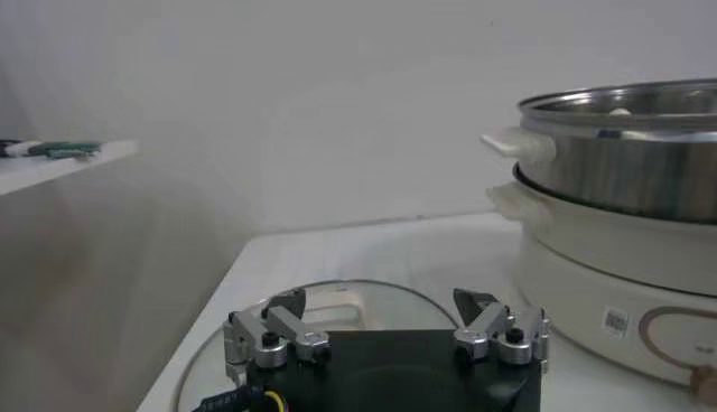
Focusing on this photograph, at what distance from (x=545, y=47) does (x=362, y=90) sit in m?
0.305

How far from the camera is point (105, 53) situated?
1.947 feet

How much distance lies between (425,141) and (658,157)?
42.7 centimetres

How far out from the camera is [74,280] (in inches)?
29.16

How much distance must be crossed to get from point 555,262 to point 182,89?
23.87 inches

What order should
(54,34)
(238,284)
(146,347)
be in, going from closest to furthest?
1. (238,284)
2. (54,34)
3. (146,347)

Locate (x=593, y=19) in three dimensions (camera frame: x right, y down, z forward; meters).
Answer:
(0.374, -0.306, 0.583)

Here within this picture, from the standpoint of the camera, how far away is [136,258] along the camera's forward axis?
0.726 metres

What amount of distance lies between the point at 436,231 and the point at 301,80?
1.120ft

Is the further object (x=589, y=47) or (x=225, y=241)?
(x=225, y=241)

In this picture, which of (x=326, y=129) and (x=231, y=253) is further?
(x=231, y=253)

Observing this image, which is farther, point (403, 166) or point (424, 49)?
point (403, 166)

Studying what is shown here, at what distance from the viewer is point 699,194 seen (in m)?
0.234

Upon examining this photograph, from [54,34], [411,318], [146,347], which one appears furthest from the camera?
[146,347]

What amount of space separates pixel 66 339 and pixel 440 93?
3.022 feet

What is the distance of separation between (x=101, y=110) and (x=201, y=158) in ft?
0.589

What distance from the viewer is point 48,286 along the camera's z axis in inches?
29.27

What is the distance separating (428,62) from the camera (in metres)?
0.603

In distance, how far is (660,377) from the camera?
0.924 ft

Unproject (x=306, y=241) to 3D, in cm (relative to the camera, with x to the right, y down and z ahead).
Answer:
(-9.3, 5.2, 65.9)

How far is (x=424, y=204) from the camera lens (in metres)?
0.695

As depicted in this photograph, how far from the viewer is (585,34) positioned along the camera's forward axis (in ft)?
1.936

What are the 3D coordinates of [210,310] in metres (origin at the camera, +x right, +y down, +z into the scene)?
(-0.193, 0.128, 0.479)
